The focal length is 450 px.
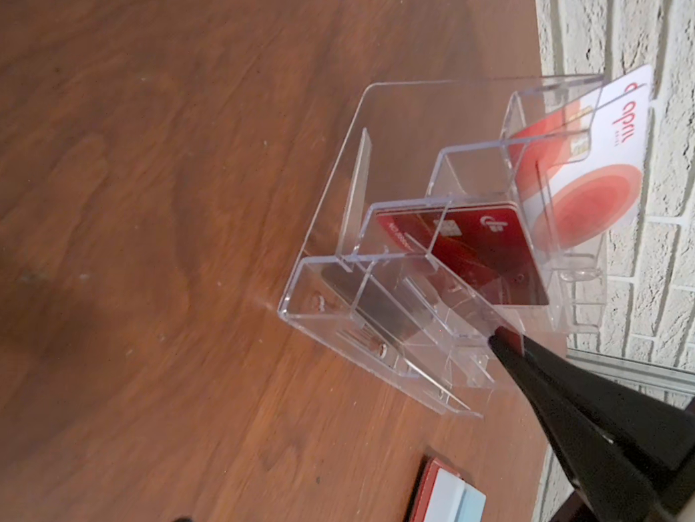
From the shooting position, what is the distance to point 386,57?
21.4 centimetres

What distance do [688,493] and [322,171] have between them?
0.170 m

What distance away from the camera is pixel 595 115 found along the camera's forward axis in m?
0.152

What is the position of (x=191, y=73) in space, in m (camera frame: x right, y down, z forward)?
(-0.042, -0.049, 0.138)

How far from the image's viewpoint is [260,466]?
178 millimetres

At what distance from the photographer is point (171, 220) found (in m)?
0.138

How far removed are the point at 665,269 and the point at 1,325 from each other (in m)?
0.733

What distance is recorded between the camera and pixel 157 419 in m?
0.141

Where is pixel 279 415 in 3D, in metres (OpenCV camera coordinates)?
(-0.025, 0.057, 0.183)

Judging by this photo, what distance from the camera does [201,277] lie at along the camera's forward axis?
14.7cm

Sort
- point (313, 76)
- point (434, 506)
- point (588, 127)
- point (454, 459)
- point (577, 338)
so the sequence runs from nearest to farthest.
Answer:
point (588, 127) → point (313, 76) → point (434, 506) → point (454, 459) → point (577, 338)

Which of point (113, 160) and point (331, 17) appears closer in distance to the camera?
point (113, 160)

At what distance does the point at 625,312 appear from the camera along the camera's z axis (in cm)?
72.1

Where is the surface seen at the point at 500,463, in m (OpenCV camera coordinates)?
(0.181, 0.222, 0.495)

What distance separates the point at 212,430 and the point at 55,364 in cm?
5.5

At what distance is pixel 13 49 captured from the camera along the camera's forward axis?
0.350 ft

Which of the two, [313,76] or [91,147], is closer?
[91,147]

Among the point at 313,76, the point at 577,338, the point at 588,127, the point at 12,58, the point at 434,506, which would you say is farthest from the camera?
the point at 577,338

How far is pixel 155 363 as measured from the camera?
13.9cm

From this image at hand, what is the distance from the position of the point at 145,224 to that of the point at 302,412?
0.327 ft

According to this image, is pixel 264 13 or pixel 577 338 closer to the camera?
pixel 264 13

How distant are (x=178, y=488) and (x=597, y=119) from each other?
18.3 centimetres

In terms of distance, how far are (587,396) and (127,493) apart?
153mm
